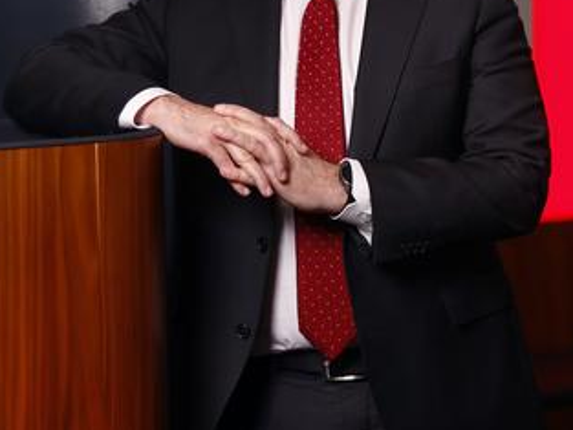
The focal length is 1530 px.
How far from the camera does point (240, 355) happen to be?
2.13 meters

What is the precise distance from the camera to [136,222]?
2.04 m

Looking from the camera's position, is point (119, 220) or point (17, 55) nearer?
point (119, 220)

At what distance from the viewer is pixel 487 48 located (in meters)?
2.14

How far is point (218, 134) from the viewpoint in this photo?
1.96 meters

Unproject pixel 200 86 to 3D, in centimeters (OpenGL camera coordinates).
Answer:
(-12, 18, -221)

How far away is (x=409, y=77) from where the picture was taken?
2.11 metres

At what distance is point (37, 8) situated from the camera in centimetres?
296

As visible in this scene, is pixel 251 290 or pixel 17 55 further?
pixel 17 55

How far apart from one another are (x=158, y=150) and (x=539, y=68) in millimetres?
2777

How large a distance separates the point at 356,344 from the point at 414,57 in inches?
16.0

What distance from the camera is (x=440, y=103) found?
212 centimetres

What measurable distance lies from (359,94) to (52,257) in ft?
1.61

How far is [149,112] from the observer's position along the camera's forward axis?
2066mm

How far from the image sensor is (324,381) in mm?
2152

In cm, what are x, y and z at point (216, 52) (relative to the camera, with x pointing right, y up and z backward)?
(-10, 23, -220)

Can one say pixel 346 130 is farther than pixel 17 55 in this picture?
No

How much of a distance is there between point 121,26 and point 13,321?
612 mm

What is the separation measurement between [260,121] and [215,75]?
10.4 inches

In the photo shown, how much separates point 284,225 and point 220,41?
29cm

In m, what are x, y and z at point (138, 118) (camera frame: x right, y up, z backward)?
(-0.20, 0.13, -2.08)
